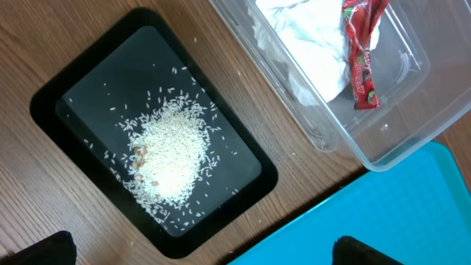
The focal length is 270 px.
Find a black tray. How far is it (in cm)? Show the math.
Pixel: (122, 69)
Opposite edges: (84, 53), (228, 221)
Size in the image = √((228 − 84)² + (221 − 53)²) = 221 px
Actual size ≈ 29.4 cm
Distance = focal length × actual size ÷ size in the image = 270 × 29.4 ÷ 221 = 35.9 cm
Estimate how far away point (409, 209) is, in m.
0.414
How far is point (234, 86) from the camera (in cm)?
35.7
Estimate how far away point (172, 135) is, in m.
0.363
